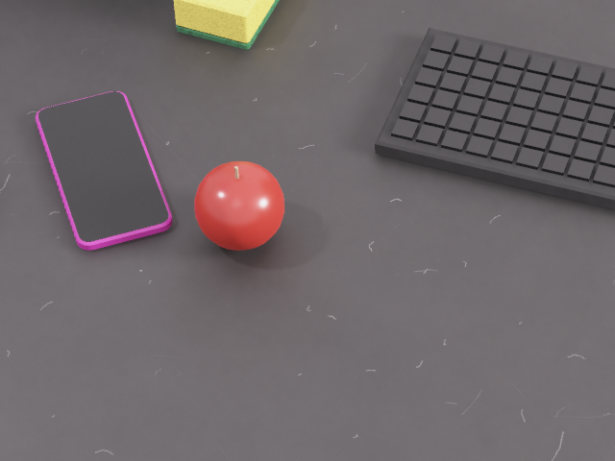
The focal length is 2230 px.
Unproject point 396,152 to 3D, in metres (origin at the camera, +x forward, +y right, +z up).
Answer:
(1.630, 0.065, 0.057)

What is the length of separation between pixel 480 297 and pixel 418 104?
0.178 metres

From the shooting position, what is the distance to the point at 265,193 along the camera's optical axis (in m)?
1.549

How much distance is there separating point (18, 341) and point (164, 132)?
218 millimetres

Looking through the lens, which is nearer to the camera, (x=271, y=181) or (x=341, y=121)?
(x=271, y=181)

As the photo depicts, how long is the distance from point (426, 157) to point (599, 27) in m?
0.200

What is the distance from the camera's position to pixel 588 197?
5.230 feet

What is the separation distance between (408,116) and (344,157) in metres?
0.057

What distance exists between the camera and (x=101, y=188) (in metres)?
1.616

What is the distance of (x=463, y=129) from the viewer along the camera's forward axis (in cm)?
163.2

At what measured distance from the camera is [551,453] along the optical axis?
1456 millimetres

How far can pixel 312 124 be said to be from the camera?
1664 mm

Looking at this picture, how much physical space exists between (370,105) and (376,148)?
0.053 m

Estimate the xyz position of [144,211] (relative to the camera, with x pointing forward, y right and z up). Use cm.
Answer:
(160.0, -11.7, 1.3)

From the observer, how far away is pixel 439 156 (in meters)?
1.619

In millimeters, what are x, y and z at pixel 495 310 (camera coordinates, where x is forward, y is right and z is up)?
(1538, 130, -55)

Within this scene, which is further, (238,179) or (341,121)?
(341,121)

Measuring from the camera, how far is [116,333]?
1.536 meters

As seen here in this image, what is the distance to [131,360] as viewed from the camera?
1.520 m

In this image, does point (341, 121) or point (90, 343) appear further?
point (341, 121)

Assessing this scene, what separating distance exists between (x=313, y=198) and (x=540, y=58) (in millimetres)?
212
